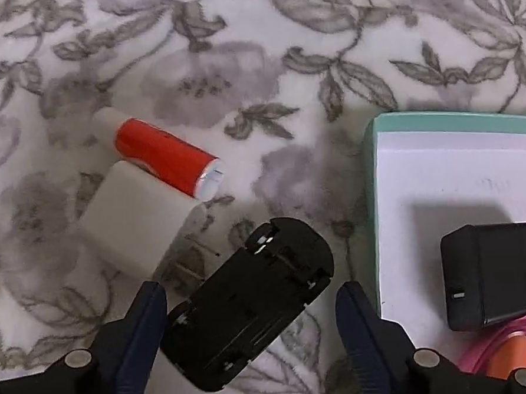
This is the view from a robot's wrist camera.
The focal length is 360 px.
**If the red-and-white tube were nudged slightly to the left from the camera's view, would the red-and-white tube and the black power adapter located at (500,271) end up further apart or closer together?**
further apart

**If the robot must leave behind whichever item appears nearer the bottom of the photo, which of the black power adapter or the red-and-white tube does it take?**
the red-and-white tube

**Wiping the photo from its left edge toward its right edge, which gets reached sooner, the black power adapter or the red-and-white tube?**
the red-and-white tube

